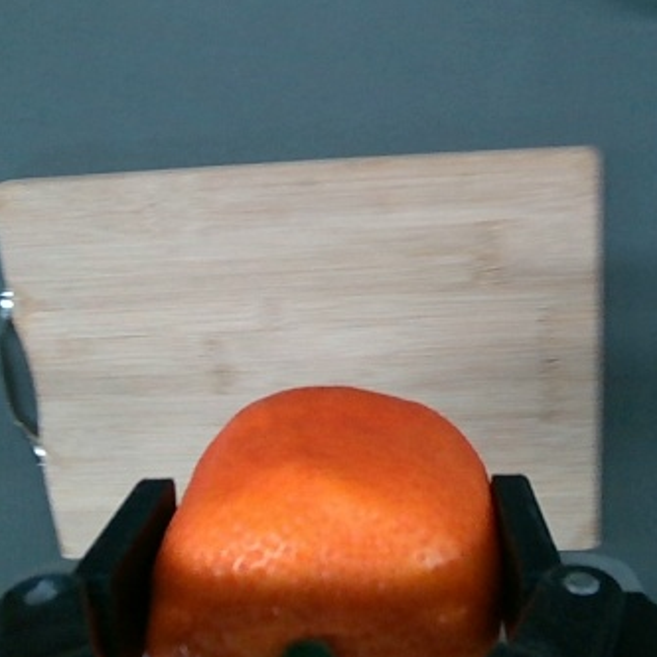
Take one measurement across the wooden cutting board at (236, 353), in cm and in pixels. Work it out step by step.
Real span ≈ 32.6 cm
Endpoints: (29, 358), (599, 347)
Apparent span = √((599 − 29)² + (358 − 347)²) = 570 px
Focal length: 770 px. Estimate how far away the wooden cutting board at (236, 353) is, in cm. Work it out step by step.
Distance from the camera = focal length × real span ÷ apparent span = 770 × 32.6 ÷ 570 = 44.0 cm
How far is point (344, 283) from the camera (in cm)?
42.0
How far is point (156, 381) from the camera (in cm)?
44.2
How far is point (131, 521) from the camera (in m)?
0.137
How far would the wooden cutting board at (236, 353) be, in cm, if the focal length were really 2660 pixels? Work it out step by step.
Distance from the camera = focal length × real span ÷ apparent span = 2660 × 32.6 ÷ 570 = 152.1 cm
